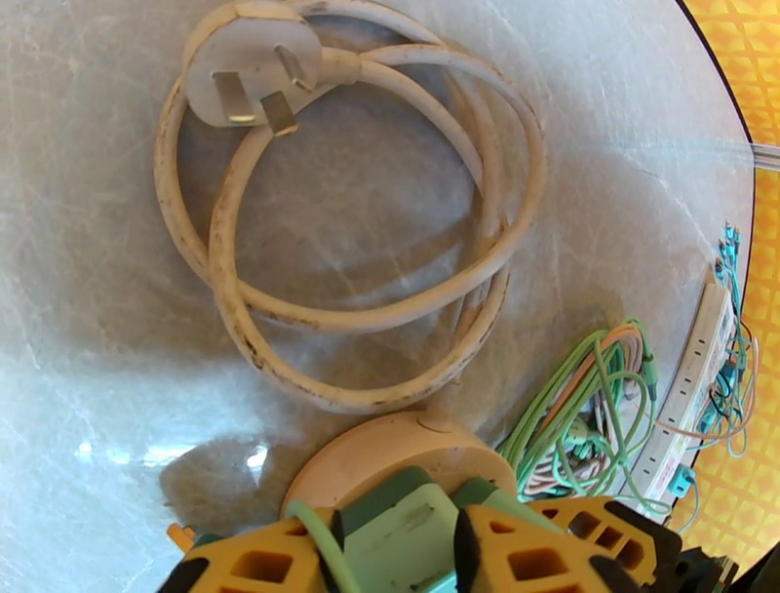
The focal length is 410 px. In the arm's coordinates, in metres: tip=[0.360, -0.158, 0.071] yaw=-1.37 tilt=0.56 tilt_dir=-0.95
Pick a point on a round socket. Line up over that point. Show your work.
Round socket: at (391, 449)
Going straight down, the gripper lands at: (312, 411)
Offset right in the image ≈ 0.018 m
Offset up in the image ≈ -0.007 m
Image right, in the arm's axes = (cos(yaw), sin(yaw)) = (cos(-1.37), sin(-1.37)) = (0.199, -0.980)
Image up, in the arm's axes = (-sin(yaw), cos(yaw)) = (0.980, 0.199)
Move = offset right × image right + offset up × image up = 0.018 × (0.199, -0.980) + (-0.007) × (0.980, 0.199) = (-0.003, -0.019) m
New position = tip + move = (0.360, -0.158) + (-0.003, -0.019) = (0.357, -0.177) m
Length of the move = √((-0.003)² + (-0.019)²) = 0.019 m
Lined up to begin with (within 0.02 m)? 0.019 < 0.02, so yes
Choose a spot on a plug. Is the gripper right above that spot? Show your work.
Plug: at (399, 532)
Going straight down, the gripper lands at: (312, 411)
Offset right in the image ≈ 0.006 m
Offset up in the image ≈ -0.019 m
Image right, in the arm's axes = (cos(yaw), sin(yaw)) = (cos(-1.37), sin(-1.37)) = (0.199, -0.980)
Image up, in the arm's axes = (-sin(yaw), cos(yaw)) = (0.980, 0.199)
Move = offset right × image right + offset up × image up = 0.006 × (0.199, -0.980) + (-0.019) × (0.980, 0.199) = (-0.017, -0.010) m
New position = tip + move = (0.360, -0.158) + (-0.017, -0.010) = (0.343, -0.168) m
Length of the move = √((-0.017)² + (-0.010)²) = 0.01972 m
Lined up (within 0.02 m)? 0.01972 < 0.02, so yes
